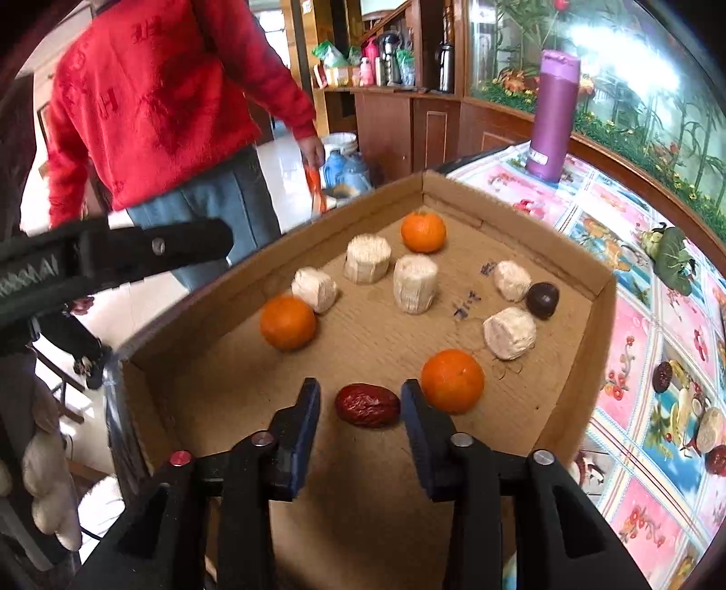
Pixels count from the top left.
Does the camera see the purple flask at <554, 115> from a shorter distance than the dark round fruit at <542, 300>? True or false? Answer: False
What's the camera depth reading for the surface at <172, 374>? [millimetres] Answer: 159
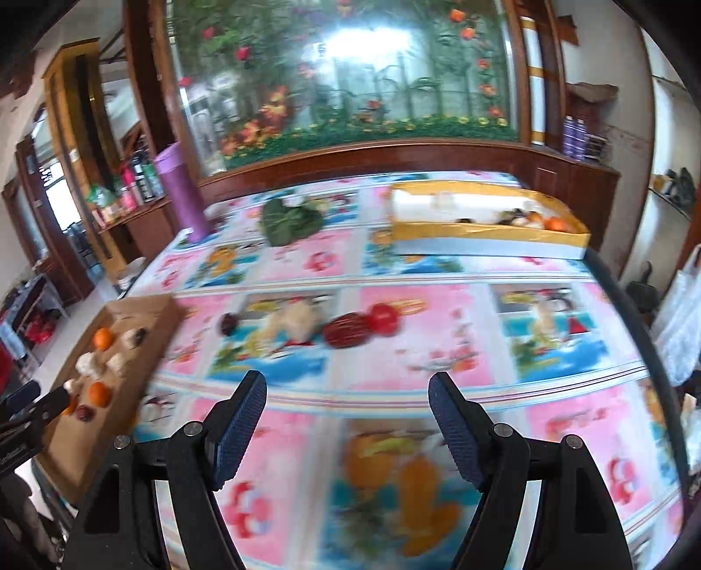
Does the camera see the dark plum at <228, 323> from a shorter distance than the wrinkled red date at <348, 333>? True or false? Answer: False
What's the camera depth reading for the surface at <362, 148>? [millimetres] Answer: 1099
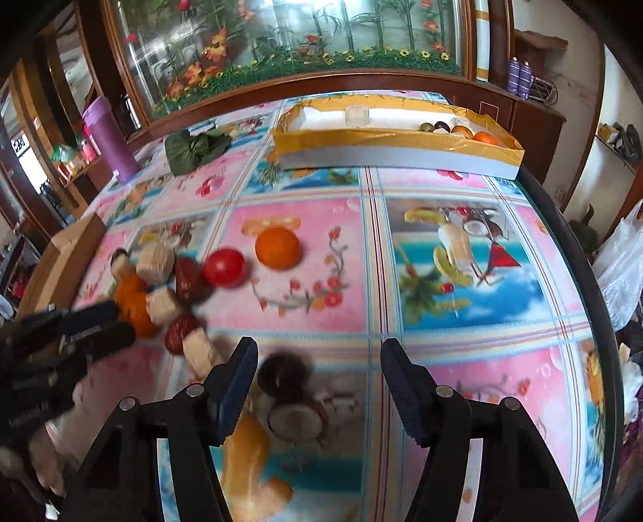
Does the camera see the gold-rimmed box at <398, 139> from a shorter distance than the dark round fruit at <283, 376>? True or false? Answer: False
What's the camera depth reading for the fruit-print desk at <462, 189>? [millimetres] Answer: 208
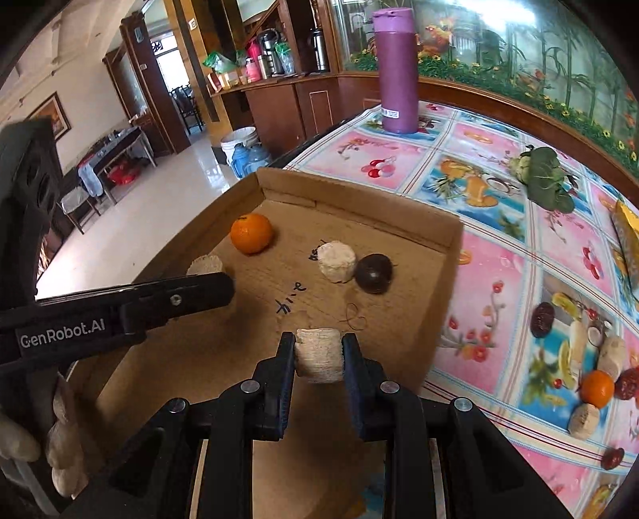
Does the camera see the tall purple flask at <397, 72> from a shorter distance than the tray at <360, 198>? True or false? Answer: False
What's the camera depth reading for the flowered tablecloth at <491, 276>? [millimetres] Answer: 159
